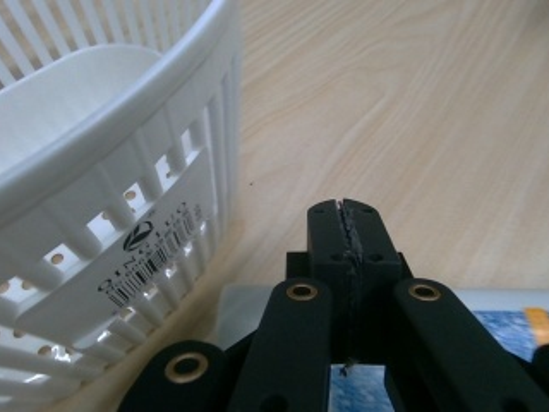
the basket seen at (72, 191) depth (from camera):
0.059 metres
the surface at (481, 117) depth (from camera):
0.204 metres
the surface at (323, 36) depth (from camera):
0.233 metres
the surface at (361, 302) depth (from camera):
0.078 metres
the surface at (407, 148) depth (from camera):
0.189 metres
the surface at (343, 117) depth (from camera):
0.198 metres
